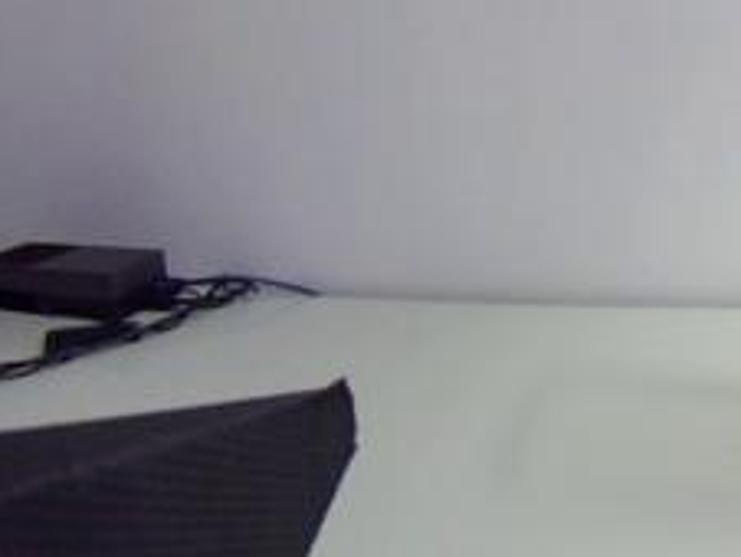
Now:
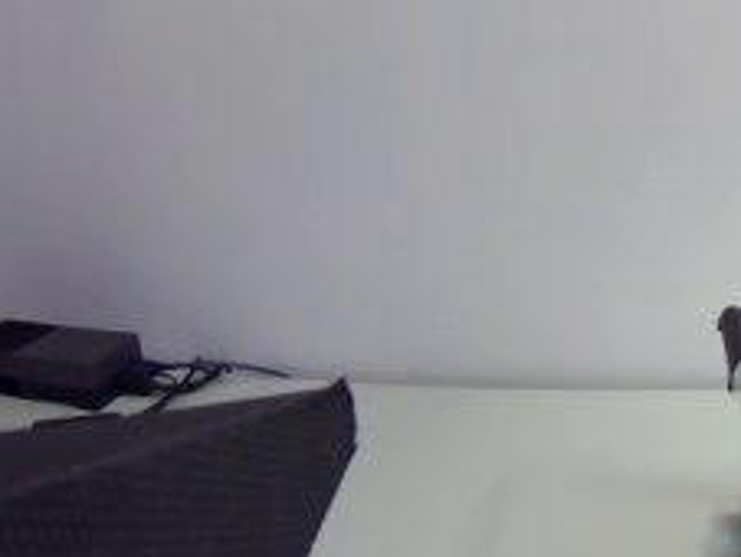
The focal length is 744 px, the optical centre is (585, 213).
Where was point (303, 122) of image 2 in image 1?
[339, 27]
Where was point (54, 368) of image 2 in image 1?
[74, 279]
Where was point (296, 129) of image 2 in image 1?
[332, 34]
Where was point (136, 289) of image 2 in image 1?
[161, 206]
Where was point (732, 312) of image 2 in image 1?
out of view
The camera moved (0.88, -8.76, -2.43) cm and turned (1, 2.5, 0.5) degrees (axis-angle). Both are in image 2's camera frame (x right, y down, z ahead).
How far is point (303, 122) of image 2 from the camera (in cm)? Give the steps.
Same point in image 1: (339, 27)
Lens distortion: too large to triangulate
Estimated depth ≈ 78.6 cm
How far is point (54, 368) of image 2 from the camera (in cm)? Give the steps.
Same point in image 1: (74, 279)
Lens distortion: too large to triangulate
Estimated depth ≈ 67.3 cm
